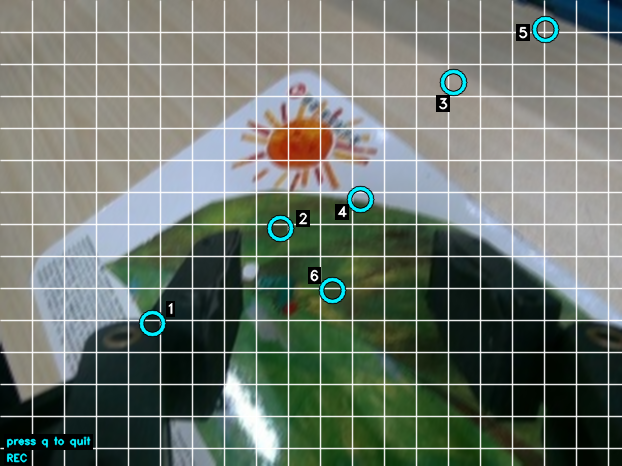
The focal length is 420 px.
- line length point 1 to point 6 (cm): 6
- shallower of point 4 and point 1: point 1
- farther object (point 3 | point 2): point 3
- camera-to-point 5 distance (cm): 16
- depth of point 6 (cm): 12
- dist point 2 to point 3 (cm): 9
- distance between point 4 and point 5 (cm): 10
